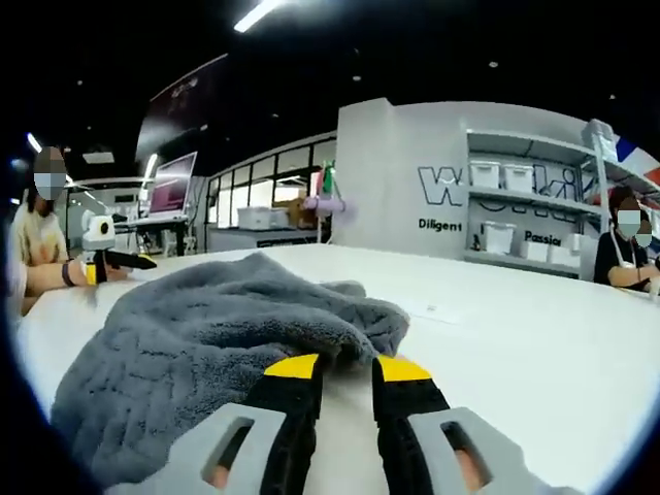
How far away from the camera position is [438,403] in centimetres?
6.7

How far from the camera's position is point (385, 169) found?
247.0 centimetres

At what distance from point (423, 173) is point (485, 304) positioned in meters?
2.438

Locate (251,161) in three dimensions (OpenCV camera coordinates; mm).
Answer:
(-2423, -2557, 4941)

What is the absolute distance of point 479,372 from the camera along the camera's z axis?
0.142 metres

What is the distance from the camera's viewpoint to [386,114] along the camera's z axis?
2331 millimetres

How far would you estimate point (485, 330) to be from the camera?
218 mm

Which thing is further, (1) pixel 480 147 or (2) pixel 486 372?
(1) pixel 480 147

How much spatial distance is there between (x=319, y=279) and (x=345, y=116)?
2983mm

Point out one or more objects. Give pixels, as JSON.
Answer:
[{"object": "towel", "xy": [197, 351]}]

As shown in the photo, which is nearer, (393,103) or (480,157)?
(480,157)

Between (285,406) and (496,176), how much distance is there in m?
2.053

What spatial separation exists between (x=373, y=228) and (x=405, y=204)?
493 mm

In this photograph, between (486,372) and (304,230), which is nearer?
(486,372)

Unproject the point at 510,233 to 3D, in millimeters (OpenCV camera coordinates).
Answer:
(1516, -229, 1539)

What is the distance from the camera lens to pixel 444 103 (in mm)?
2045

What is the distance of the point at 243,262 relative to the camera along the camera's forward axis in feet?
1.067

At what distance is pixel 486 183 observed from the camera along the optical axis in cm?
150.6
